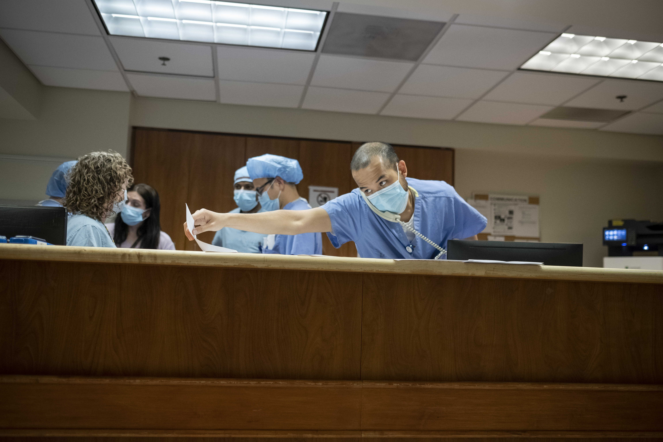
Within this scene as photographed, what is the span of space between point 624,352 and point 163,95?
163 inches

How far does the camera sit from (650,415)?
4.81ft

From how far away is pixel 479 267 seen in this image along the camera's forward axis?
1.37 m

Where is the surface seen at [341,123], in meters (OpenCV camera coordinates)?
(0.10, -0.98, 4.77)

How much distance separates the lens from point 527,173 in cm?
556

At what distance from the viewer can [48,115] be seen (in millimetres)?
4250

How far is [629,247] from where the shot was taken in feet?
16.1

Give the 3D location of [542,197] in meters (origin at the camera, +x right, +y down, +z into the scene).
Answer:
(2.48, -0.27, 5.56)

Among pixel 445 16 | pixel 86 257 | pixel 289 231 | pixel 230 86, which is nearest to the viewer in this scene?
pixel 86 257

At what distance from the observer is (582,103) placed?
14.3 ft

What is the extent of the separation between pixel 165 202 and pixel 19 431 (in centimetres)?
346

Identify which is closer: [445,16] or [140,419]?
[140,419]

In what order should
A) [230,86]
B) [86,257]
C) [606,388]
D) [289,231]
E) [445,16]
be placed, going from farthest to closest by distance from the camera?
1. [230,86]
2. [445,16]
3. [289,231]
4. [606,388]
5. [86,257]

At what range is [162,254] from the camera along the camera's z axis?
49.2 inches

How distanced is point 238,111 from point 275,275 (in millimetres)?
3552

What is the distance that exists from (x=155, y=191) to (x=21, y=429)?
206 centimetres

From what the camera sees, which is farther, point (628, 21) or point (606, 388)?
point (628, 21)

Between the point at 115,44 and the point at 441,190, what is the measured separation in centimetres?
269

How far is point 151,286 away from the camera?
133 centimetres

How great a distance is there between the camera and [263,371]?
4.41 ft

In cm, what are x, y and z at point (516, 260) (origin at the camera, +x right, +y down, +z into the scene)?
(57, 12, 146)

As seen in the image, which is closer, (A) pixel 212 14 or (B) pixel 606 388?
(B) pixel 606 388

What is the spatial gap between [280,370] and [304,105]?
3588 mm
